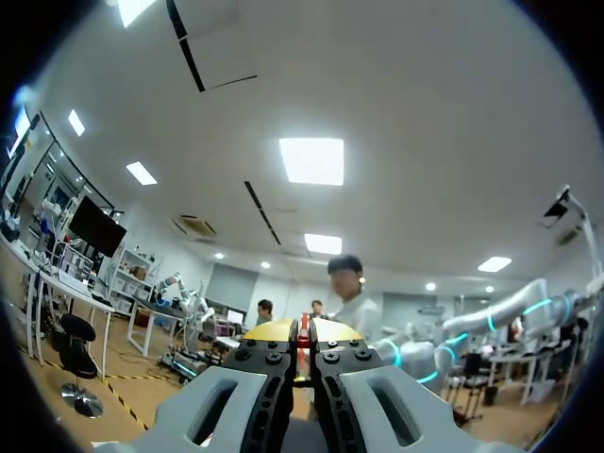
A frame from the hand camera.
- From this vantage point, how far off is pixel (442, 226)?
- roughly 2.336 metres
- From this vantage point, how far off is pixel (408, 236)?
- roughly 2.728 metres
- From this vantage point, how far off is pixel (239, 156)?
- roughly 1.991 metres
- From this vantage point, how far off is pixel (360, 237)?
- roughly 3.008 metres
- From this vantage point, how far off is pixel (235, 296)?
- roughly 5.508 metres
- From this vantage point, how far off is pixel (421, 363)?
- roughly 0.367 metres
